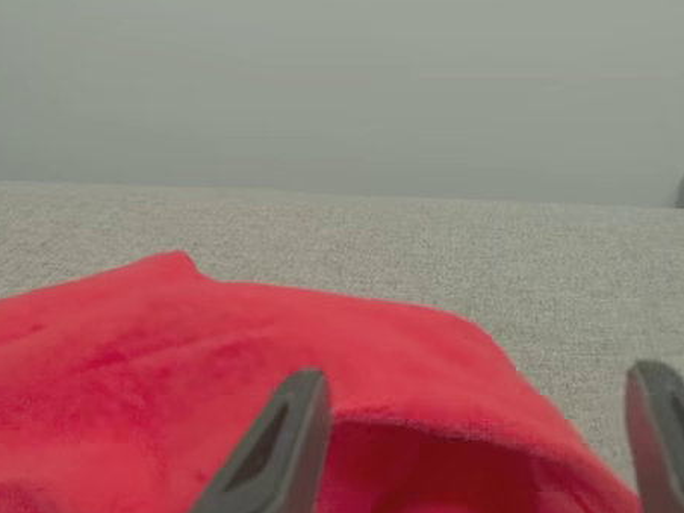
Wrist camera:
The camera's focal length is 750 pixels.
How far would I have to move to get from the spot at <430, 261> to the spot at <0, 26> in a straight line (cm)? Roughly is fine. Don't use digits. -> fifty-two centimetres
Compared with the spot at <0, 26>, is the spot at <486, 46> closer to the camera? -> yes
Seen from the camera, which is farther off, the spot at <430, 261> or the spot at <338, 11>? -> the spot at <338, 11>
camera to the spot at <607, 351> distance pls
Measure in cm. Roughly is fine. Don't use digits. -> twenty-two centimetres
